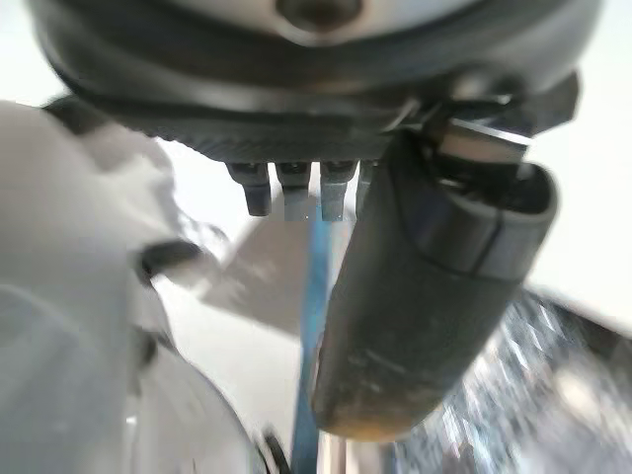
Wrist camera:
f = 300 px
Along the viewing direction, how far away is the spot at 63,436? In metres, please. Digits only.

0.118

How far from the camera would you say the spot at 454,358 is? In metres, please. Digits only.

0.067

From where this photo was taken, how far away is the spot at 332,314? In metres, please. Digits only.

0.083

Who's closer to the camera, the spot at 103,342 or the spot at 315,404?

spot at 315,404

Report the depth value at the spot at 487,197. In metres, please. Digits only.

0.054

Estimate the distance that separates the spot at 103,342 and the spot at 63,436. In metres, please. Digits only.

0.051

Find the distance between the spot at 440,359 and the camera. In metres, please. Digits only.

0.067

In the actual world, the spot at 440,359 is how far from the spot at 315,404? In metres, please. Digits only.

0.060

